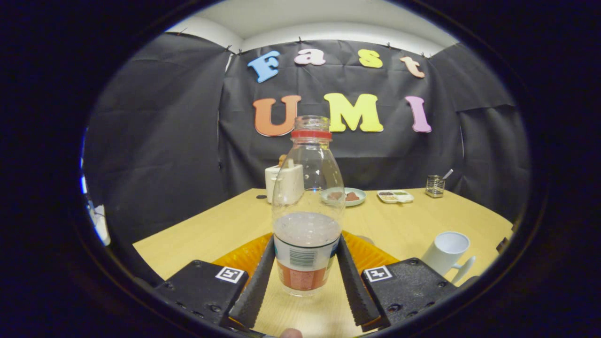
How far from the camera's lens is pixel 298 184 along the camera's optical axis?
0.102 m

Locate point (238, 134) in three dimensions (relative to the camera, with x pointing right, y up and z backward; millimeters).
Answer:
(-428, 265, -881)

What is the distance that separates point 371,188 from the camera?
84.3 cm

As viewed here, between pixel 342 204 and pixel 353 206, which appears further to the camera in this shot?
pixel 353 206

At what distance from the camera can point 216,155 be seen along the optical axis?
0.874 meters

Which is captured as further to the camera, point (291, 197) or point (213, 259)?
point (213, 259)

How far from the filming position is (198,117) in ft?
2.342

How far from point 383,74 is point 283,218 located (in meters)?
1.214

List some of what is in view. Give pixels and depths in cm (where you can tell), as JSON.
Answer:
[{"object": "white cup", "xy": [446, 251]}, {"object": "uncapped bottle", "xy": [307, 206], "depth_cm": 10.0}, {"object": "table", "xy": [211, 230], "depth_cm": 33.5}, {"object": "plate", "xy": [345, 196]}]

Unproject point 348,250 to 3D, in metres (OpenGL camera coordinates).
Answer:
(0.035, -0.072, -0.100)

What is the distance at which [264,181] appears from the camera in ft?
2.994

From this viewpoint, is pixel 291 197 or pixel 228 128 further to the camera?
pixel 228 128

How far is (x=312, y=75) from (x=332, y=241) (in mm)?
1095

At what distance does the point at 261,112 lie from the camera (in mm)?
880

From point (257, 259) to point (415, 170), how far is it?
1.024 meters

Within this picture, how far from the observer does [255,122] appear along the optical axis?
0.888 m

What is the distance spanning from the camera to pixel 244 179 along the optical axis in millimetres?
929

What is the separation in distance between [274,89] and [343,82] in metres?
0.468
